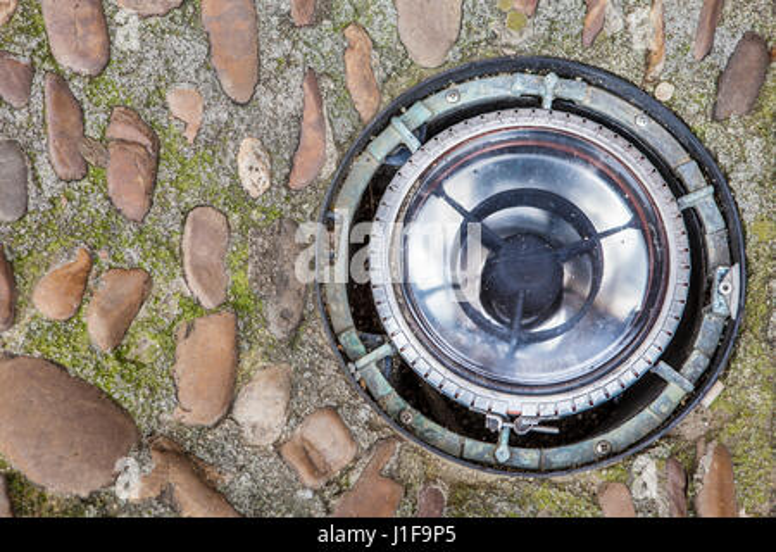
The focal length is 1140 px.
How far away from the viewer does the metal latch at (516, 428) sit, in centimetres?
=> ~96.3 cm
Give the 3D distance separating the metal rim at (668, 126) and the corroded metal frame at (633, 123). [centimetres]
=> ~2.9 cm
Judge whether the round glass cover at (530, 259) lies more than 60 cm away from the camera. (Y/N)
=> Y
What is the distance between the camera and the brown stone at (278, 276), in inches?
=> ~36.4 in
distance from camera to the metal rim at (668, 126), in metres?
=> ~0.968 m
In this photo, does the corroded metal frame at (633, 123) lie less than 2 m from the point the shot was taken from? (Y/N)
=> Y
